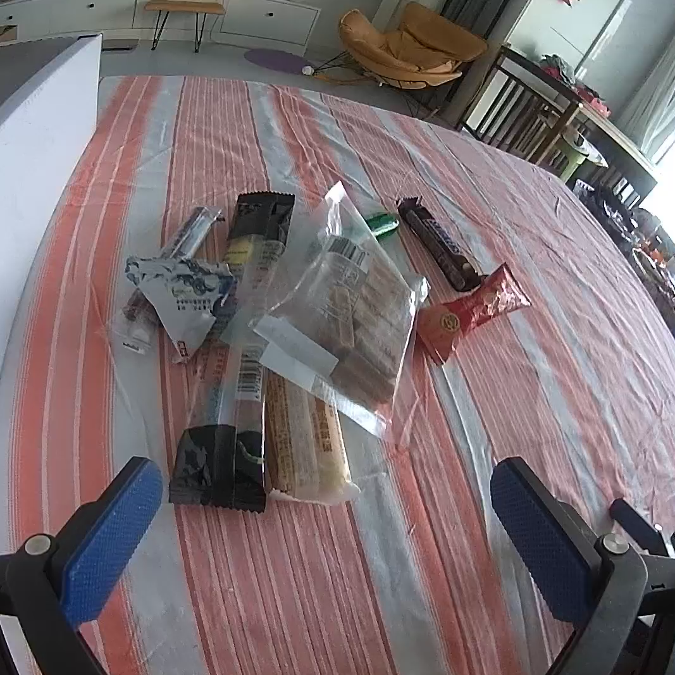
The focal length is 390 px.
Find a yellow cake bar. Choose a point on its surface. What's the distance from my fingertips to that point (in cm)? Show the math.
Where the fingertips would meet: pixel (323, 447), depth: about 13.1 cm
Yellow cake bar: pixel (310, 445), depth: about 17.6 cm
Ahead = object depth - fingertip depth = 17.6 - 13.1 = 4.5 cm
Right of the fingertips: about -0.6 cm
Down from the fingertips: about 1.1 cm
Straight-line distance = sqrt(ahead^2 + right^2 + down^2) = sqrt(4.5^2 + (-0.6)^2 + 1.1^2) = 4.7 cm
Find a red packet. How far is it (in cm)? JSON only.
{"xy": [471, 314], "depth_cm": 26.2}
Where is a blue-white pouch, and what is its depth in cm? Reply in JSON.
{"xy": [186, 295], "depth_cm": 17.4}
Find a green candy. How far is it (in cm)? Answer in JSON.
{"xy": [381, 222], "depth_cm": 29.8}
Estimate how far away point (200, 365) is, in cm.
19.3
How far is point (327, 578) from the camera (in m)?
0.160
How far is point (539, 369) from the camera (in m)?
0.301
